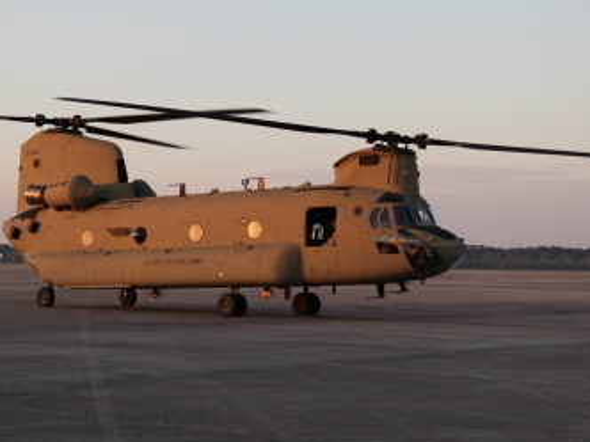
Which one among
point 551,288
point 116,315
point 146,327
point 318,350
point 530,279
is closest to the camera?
point 318,350

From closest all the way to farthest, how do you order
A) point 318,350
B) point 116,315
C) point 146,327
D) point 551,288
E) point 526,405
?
point 526,405, point 318,350, point 146,327, point 116,315, point 551,288

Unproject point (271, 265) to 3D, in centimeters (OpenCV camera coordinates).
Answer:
(-59, 108, 2609)

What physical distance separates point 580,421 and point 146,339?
33.7 ft

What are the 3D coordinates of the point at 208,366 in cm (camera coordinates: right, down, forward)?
(-119, 202, 1487)

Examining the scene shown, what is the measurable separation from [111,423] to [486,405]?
4.04 meters

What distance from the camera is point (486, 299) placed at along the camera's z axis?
128 feet

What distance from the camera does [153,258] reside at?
2837cm

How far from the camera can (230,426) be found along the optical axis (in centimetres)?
980

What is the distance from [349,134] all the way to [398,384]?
43.4 feet

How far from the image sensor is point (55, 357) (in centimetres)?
1581

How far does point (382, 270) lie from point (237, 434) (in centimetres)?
1614

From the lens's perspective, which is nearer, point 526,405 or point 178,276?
point 526,405

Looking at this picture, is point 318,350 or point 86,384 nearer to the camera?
point 86,384

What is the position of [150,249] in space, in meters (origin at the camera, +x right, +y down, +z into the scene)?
(-3.90, 0.77, 28.85)

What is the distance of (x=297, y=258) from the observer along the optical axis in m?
26.2

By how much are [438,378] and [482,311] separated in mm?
16864

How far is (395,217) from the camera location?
25.2m

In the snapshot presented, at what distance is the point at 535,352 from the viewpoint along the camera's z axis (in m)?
17.7

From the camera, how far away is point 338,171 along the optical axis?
27.5m

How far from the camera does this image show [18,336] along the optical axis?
64.9ft

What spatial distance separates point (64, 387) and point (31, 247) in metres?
19.9

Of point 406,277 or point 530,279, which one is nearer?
point 406,277
